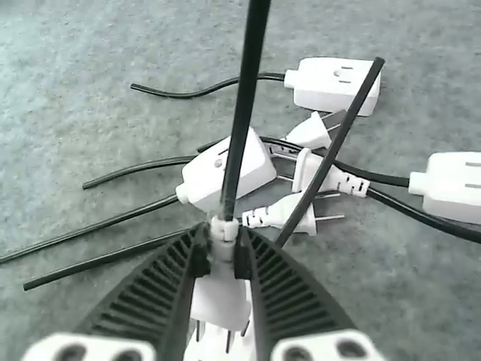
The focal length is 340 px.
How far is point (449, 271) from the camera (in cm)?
14.9
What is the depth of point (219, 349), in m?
0.155
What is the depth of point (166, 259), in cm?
10.8
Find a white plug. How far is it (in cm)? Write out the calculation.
Position in the image: (449, 184)
Edge pixels: (444, 153), (444, 217)
Size in the image = 217 - 153 = 64 px
True size ~ 2.9 cm
Distance from the camera = focal length * true size / size in the image = 340 * 2.9 / 64 = 15.4 cm
